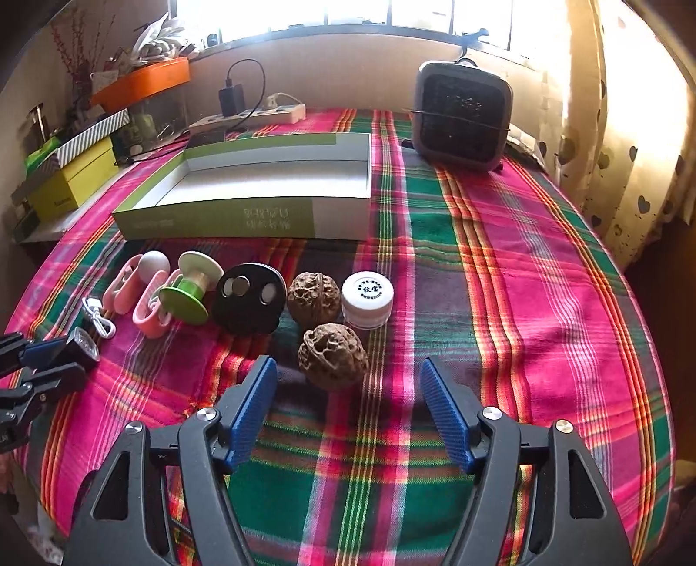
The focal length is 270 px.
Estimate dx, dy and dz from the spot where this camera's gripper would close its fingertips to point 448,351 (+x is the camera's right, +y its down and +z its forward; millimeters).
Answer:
(52, -6, 1)

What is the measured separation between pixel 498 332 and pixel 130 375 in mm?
224

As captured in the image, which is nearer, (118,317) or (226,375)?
(226,375)

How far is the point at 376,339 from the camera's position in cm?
13.9

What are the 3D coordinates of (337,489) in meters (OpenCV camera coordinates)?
(-0.004, 0.083, 0.090)

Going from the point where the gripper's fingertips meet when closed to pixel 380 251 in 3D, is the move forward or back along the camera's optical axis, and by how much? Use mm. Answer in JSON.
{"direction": "forward", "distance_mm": 51}

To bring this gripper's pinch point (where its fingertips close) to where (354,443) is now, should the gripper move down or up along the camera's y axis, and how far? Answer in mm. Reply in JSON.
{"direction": "down", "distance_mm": 30}

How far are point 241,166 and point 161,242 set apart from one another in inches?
5.62

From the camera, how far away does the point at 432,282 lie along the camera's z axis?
0.536 feet

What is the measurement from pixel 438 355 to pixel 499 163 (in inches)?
10.85

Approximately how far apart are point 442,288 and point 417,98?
242 mm

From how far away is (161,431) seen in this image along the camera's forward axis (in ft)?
0.213

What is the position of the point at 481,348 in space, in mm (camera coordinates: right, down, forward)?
(74, 31, 131)

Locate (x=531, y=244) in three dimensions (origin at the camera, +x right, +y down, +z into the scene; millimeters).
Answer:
(164, -42, 192)

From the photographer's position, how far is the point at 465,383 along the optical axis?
118mm

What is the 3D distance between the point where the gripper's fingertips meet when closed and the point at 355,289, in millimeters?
39

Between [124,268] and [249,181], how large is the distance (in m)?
0.157

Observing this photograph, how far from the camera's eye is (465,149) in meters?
0.259

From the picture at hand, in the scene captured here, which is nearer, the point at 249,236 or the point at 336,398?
the point at 336,398

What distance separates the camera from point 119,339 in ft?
0.435

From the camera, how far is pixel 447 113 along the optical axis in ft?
0.782

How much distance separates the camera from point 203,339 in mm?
136

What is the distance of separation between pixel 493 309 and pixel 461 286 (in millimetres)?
26

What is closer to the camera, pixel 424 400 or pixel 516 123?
pixel 424 400

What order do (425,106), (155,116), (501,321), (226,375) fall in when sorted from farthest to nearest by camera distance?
(155,116) > (425,106) > (501,321) > (226,375)

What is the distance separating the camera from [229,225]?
18.3cm

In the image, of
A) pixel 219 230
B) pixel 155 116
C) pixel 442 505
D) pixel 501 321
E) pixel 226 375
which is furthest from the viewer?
pixel 155 116
